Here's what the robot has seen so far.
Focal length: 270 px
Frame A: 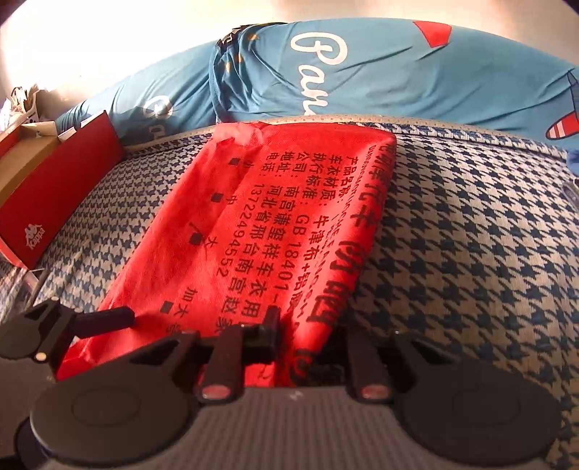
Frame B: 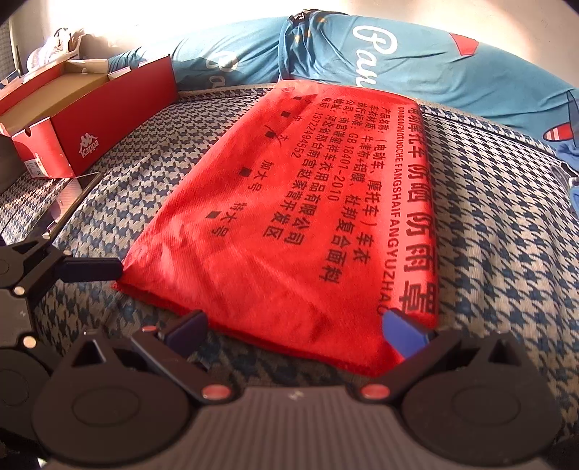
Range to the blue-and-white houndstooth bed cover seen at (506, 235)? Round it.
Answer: 20 centimeters.
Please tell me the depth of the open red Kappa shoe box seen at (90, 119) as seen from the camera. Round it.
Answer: 31 centimeters.
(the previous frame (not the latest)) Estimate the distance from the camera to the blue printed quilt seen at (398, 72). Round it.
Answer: 30 centimeters.
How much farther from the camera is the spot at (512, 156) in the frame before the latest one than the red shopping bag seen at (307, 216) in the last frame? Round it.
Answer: 4 centimeters.
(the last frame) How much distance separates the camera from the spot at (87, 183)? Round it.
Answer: 30 centimeters.
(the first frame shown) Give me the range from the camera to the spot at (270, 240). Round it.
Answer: 21 centimeters.
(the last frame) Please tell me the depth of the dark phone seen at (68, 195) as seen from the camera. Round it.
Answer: 29 centimeters.
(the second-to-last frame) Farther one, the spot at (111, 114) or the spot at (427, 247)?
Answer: The spot at (111, 114).
